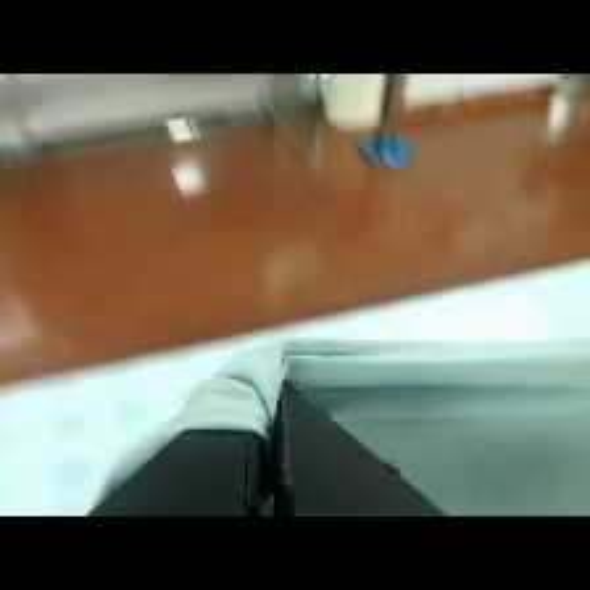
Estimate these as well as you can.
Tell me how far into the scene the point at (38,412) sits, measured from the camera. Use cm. 78.5 cm.
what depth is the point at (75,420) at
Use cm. 77.7 cm.
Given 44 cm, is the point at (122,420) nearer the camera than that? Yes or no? No.
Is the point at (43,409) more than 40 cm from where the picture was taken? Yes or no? Yes.
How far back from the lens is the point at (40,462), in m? 0.730 m.
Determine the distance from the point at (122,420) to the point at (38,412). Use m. 0.108 m.
